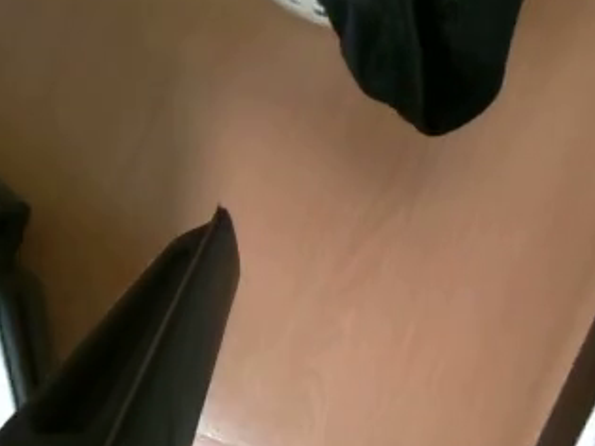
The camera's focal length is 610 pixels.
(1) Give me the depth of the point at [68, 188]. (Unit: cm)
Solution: around 75.3 cm
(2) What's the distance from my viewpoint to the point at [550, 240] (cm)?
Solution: around 72.6 cm
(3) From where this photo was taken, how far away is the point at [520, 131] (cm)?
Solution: around 72.7 cm
